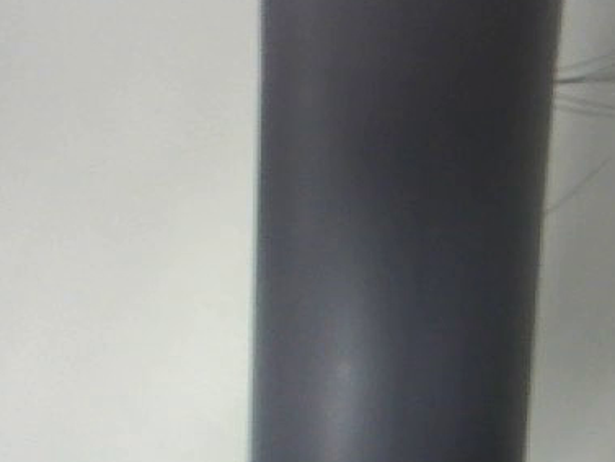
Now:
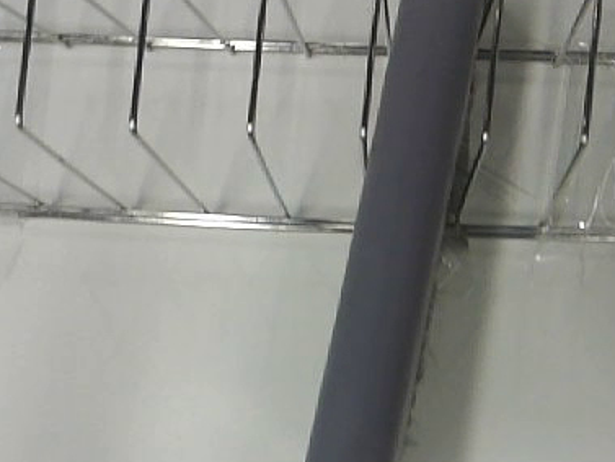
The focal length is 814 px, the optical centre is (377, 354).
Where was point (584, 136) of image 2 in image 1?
out of view
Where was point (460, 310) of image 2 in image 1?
out of view
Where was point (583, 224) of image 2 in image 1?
out of view
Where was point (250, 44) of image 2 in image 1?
out of view
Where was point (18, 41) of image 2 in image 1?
out of view
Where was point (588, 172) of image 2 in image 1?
out of view
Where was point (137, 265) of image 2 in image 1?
out of view
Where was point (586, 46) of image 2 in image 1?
out of view
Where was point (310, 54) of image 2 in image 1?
out of view
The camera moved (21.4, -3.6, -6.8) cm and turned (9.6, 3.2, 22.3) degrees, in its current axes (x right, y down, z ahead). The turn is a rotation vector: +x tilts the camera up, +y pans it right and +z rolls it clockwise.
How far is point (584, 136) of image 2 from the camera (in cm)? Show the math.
In image 1: out of view, so can't triangulate
Depth by eye ≈ 36.4 cm
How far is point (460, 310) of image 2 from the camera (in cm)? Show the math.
In image 1: out of view, so can't triangulate
Depth by eye ≈ 36.6 cm
